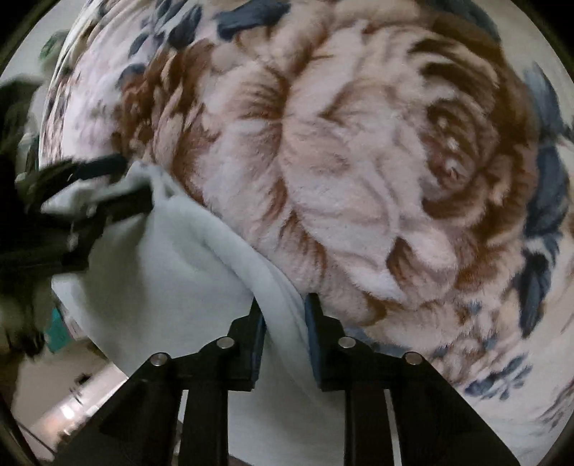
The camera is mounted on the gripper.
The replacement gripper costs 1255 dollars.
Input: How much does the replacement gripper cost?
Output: The replacement gripper costs 1255 dollars.
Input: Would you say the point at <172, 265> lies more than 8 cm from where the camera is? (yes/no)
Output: yes
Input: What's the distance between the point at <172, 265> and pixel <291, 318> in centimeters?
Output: It's about 8.5 cm.
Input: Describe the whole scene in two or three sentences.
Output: A close-up view shows a pale, light-coloured piece of fabric bunched up on top of a floral-patterned cloth with large brown and beige flowers and dark blue leaves. Black gripper parts with small round fasteners reach in from the bottom and the left edge of the photo.
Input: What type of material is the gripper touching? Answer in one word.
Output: Fabric
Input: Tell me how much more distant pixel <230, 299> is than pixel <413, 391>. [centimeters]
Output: 6.6 cm.
